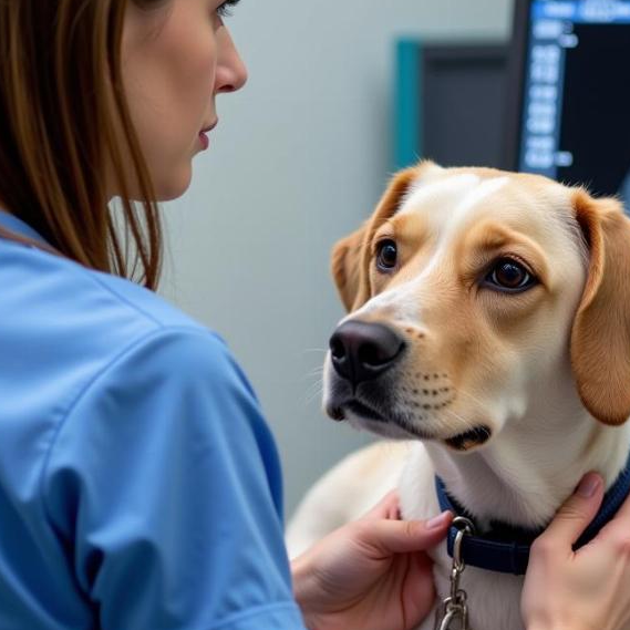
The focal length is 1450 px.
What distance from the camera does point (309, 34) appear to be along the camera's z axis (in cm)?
195

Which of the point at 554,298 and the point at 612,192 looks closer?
the point at 554,298

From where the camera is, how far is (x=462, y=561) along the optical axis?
101 centimetres

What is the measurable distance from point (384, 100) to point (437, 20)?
167 mm

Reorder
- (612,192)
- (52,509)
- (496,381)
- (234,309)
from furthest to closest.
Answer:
1. (234,309)
2. (612,192)
3. (496,381)
4. (52,509)

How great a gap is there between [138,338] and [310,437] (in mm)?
1361

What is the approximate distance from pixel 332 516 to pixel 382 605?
0.37 m

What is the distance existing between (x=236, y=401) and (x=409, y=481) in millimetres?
418

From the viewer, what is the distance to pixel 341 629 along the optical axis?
1054 mm

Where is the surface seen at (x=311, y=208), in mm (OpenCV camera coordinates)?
(-5, -148, 2015)

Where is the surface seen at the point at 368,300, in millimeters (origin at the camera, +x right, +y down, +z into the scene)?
(40, -11, 1081)

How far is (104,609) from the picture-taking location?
698 mm

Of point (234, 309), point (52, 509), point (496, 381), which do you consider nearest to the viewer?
point (52, 509)

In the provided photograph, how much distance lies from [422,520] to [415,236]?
21cm

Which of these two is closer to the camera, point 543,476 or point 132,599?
point 132,599

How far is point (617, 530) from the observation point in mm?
971

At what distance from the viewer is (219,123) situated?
1852mm

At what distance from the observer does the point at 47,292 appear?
74cm

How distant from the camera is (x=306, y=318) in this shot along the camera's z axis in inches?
80.1

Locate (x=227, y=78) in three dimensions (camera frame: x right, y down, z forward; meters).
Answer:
(-0.06, -0.16, 0.95)

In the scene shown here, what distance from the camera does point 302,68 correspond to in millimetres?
1953

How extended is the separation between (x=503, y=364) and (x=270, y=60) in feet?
3.34

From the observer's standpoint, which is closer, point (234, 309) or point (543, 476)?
point (543, 476)
